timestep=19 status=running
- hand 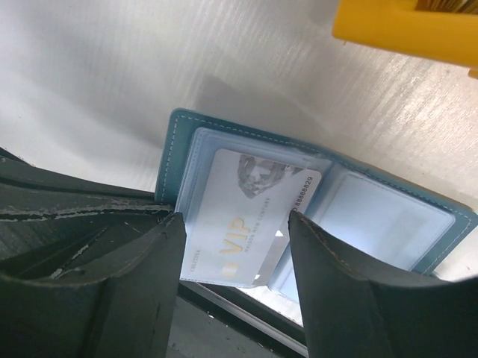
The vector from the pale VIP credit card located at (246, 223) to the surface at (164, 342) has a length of 2.8 inches.
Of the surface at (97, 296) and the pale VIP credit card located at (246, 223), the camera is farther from the pale VIP credit card located at (246, 223).
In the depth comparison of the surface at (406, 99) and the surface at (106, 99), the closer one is the surface at (406, 99).
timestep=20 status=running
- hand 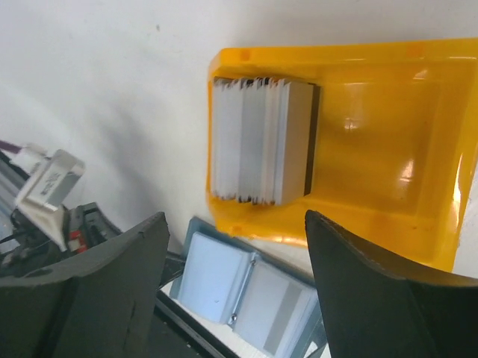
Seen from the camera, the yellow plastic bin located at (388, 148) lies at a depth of 8.6 inches.
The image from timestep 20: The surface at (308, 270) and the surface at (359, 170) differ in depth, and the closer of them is the surface at (359, 170).
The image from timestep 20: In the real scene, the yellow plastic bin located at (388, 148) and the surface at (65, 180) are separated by 9.8 inches, point to point.
